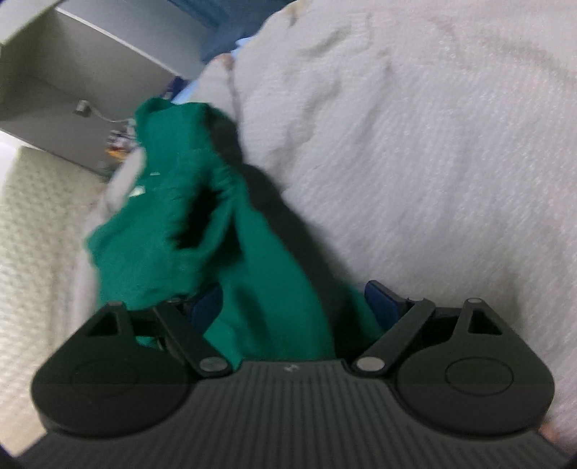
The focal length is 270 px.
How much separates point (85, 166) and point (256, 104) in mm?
1182

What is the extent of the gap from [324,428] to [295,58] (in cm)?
24.2

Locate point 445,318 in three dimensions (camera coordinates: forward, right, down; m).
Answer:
(0.073, 0.050, 0.030)

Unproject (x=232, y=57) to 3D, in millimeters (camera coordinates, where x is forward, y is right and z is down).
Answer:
(346, -94, -264)

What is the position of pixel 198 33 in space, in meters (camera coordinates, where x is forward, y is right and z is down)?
(1.365, -0.640, -1.317)

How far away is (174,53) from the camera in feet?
3.559

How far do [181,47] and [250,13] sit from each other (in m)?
0.451

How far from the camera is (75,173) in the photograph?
2.821ft

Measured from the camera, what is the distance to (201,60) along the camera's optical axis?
1286 millimetres

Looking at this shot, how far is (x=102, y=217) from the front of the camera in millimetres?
599

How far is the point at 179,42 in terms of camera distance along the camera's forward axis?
1152 millimetres

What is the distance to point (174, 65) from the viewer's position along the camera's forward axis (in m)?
1.053

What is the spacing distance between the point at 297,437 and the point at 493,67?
0.669 ft

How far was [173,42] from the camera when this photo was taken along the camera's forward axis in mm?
1102

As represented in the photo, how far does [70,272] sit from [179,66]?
43.50 inches

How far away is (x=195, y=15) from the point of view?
4.542ft

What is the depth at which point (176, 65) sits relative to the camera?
1.068 m
